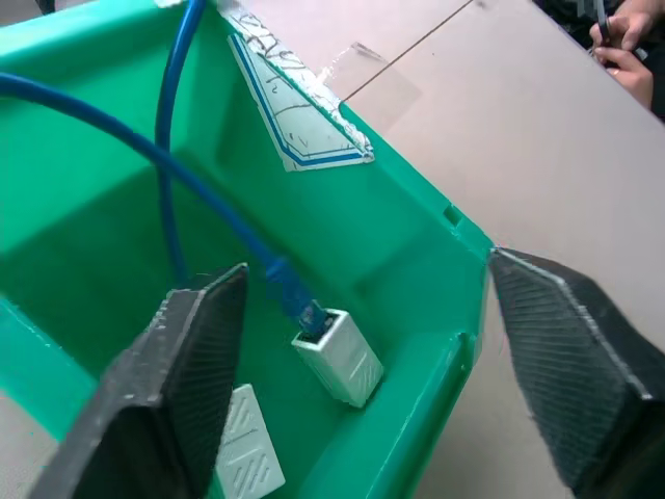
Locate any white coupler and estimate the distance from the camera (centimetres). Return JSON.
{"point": [339, 358], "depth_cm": 16.3}
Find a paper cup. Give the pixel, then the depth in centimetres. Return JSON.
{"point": null, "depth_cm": null}
